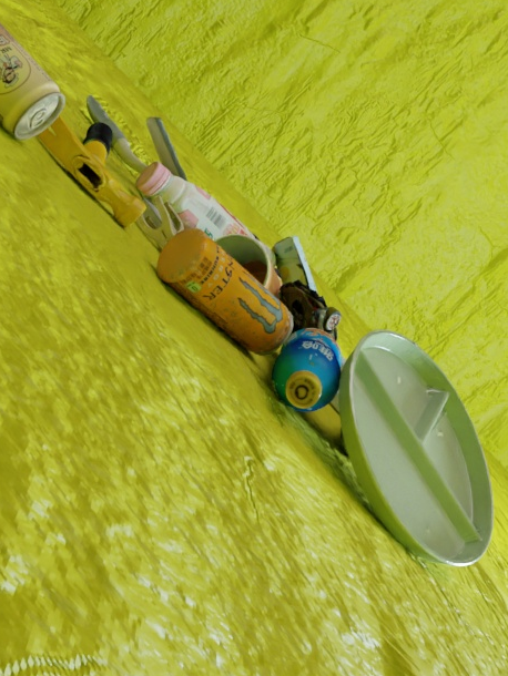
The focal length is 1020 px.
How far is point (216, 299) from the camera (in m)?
0.93
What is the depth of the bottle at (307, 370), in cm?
96.2
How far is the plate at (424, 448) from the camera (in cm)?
95.0
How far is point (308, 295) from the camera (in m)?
1.26
